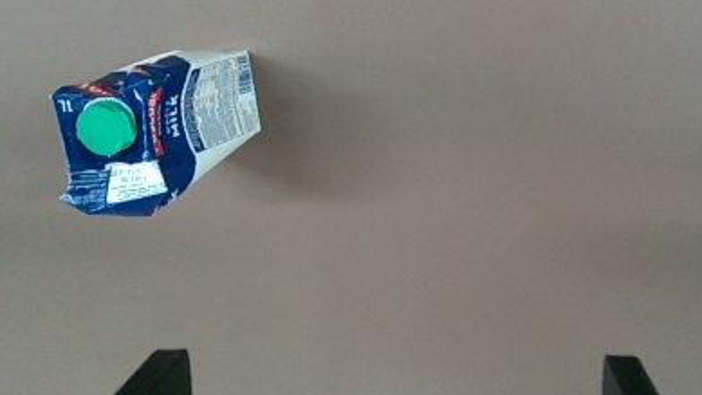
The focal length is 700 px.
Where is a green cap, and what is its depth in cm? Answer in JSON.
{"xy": [107, 125], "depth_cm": 40.7}
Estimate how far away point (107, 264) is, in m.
0.631
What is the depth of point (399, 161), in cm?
60.6
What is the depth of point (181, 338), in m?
0.643
